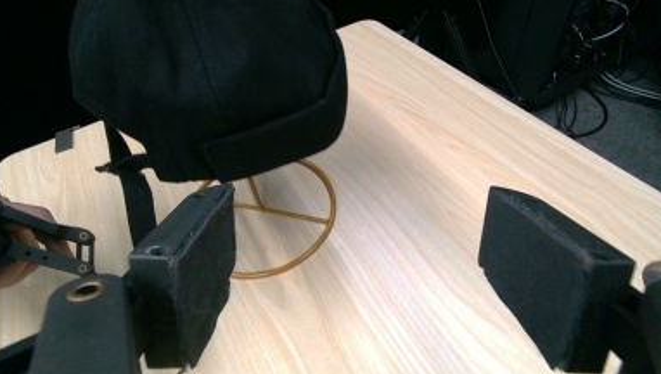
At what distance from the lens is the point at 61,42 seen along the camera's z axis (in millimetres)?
930

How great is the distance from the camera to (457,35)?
1.373 m

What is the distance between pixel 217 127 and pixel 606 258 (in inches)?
7.05

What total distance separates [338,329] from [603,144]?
134.4cm

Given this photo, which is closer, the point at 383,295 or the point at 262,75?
the point at 262,75

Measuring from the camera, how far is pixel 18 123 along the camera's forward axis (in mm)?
1002

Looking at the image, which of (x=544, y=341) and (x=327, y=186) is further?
(x=327, y=186)

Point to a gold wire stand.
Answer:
[310, 219]

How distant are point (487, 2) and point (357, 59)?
98.8 centimetres

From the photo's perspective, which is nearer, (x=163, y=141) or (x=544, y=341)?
(x=544, y=341)

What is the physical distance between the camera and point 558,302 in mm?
73

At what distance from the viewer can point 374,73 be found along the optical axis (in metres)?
0.533

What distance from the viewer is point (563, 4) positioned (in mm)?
1095

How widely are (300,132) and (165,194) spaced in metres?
0.269

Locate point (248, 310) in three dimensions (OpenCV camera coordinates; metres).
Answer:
(-0.071, 0.107, 0.323)

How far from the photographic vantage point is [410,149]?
16.95 inches

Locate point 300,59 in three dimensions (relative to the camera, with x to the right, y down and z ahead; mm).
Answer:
(-17, -72, 210)

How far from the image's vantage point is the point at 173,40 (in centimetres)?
19.2
